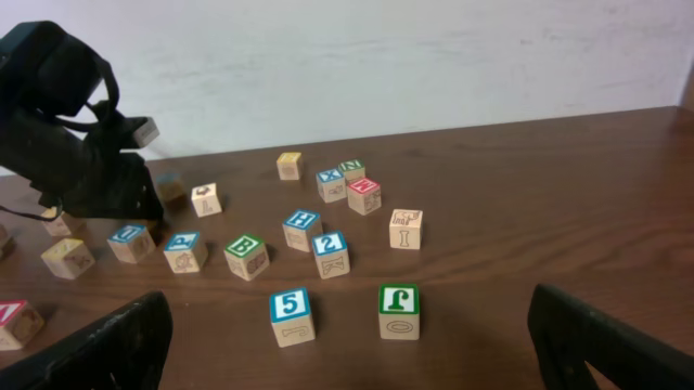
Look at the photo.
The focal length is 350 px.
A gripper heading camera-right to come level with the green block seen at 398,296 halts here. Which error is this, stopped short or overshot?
Stopped short.
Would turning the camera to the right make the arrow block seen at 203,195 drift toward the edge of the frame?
Yes.
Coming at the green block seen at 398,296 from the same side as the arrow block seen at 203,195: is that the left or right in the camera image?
Left.
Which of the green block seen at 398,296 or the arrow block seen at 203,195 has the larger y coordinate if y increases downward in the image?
The green block.
